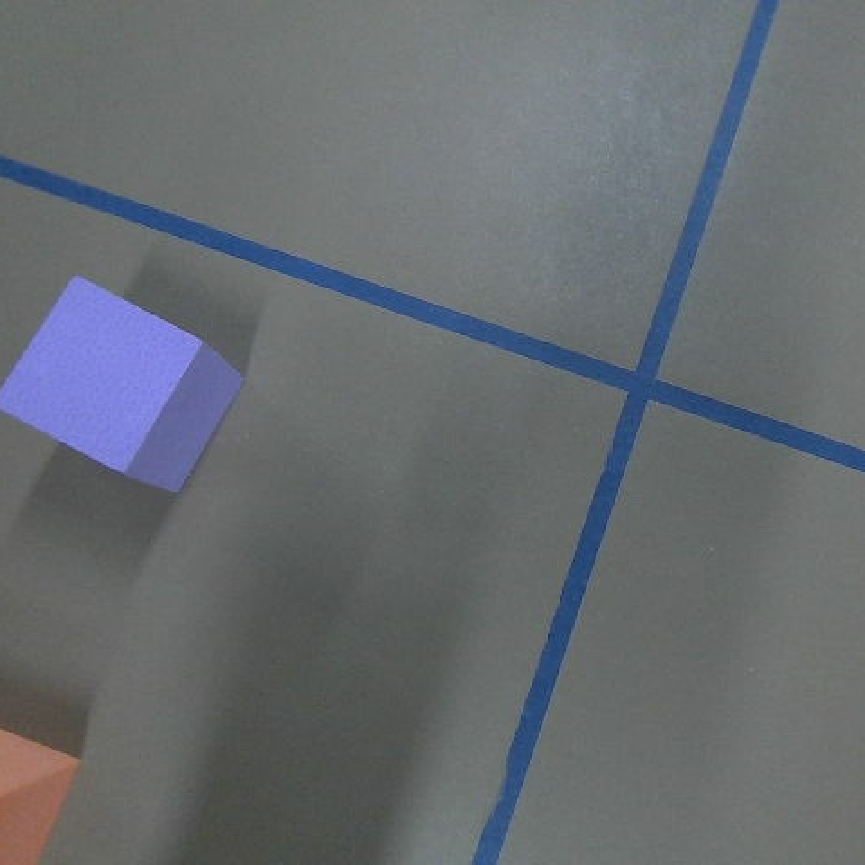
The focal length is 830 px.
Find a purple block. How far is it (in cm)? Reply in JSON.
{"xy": [116, 382], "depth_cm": 32.6}
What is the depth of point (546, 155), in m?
0.415
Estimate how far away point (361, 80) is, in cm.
42.0
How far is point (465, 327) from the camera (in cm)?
39.7
